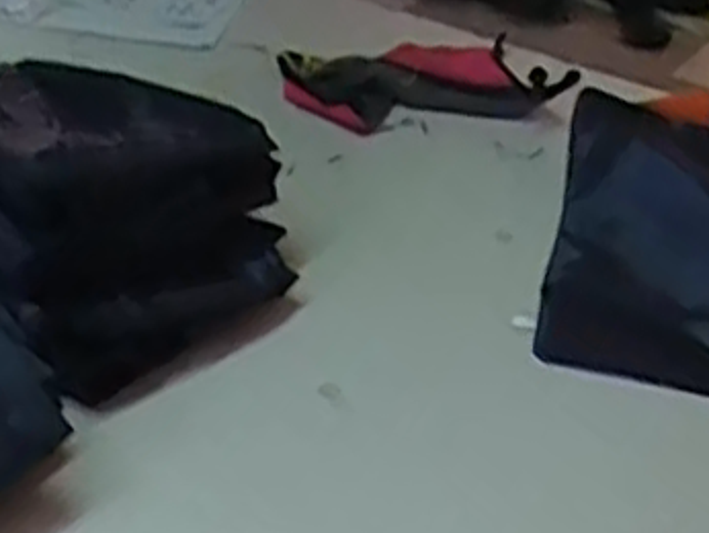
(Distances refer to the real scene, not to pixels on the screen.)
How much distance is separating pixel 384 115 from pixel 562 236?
0.719ft

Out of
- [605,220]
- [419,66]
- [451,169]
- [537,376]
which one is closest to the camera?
[537,376]

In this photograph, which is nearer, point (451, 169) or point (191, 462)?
point (191, 462)

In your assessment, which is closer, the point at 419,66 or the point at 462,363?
the point at 462,363

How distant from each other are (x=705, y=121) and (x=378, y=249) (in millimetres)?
366

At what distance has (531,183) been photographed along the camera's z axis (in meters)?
0.982

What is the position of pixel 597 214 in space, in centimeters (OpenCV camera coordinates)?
(18.5, -4.0, 93.1)

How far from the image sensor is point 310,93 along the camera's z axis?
3.556 ft

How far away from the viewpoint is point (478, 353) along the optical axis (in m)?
0.793

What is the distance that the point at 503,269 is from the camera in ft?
2.870

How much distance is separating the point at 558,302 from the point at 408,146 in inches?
10.41

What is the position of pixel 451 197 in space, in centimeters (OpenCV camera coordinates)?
(7.8, -5.5, 97.0)

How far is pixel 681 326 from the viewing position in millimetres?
811

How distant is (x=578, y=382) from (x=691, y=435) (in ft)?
0.249

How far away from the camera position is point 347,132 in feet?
3.406

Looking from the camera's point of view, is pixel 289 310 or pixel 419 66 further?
pixel 419 66

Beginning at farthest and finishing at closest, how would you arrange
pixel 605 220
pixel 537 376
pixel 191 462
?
pixel 605 220 > pixel 537 376 > pixel 191 462

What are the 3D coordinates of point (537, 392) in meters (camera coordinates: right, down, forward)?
(0.118, 0.081, 0.783)

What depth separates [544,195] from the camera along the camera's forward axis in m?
0.956

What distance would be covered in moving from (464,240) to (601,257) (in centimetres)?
10.9

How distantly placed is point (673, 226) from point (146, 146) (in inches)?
15.90

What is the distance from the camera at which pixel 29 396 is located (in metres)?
0.611

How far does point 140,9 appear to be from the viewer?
48.02 inches
